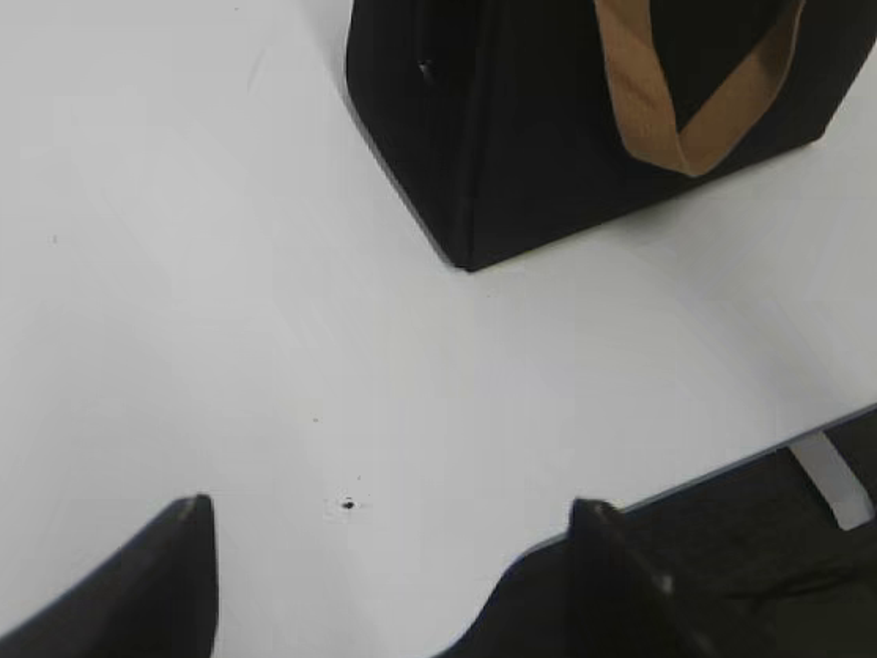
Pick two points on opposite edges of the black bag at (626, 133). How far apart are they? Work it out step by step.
Actual span ≈ 27.5 cm
Endpoints: (367, 133), (822, 133)
Span in the image = 822 - 367 = 455 px
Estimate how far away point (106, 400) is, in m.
0.39
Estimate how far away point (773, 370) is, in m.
0.40
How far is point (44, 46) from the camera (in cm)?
52.1
